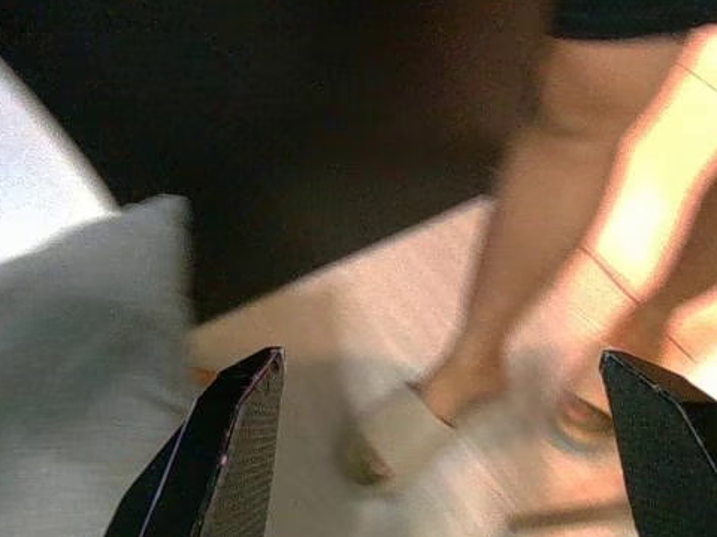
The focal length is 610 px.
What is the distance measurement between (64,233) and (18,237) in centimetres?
3.8

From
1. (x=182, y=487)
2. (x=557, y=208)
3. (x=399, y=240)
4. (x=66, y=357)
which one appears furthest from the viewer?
(x=399, y=240)

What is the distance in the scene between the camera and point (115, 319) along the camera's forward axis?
361 mm

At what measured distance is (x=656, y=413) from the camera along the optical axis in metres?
0.09

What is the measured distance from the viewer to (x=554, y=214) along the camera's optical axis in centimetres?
54.3

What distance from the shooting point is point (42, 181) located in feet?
1.36

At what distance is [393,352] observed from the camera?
901 millimetres

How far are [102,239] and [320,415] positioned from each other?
515 mm

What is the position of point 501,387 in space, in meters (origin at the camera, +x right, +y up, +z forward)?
(0.189, -0.157, 0.785)

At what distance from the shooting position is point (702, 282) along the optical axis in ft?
2.16

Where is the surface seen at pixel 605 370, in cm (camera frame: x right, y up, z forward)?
(4.7, -2.0, 11.2)

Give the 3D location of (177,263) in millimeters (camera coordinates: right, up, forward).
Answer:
(-120, 3, 412)

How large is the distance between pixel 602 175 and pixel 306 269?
1.599 ft

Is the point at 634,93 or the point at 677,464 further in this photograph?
the point at 634,93

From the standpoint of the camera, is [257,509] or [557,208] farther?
[557,208]

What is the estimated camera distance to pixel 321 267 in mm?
931

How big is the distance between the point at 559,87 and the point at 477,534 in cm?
56.1

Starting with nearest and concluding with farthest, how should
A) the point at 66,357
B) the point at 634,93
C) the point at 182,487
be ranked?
the point at 182,487
the point at 66,357
the point at 634,93

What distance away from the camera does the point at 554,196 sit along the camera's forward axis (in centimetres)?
53.1

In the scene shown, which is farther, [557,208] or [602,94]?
[557,208]

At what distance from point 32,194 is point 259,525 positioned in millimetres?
390

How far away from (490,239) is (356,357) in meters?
0.36

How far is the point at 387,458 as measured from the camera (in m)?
0.74
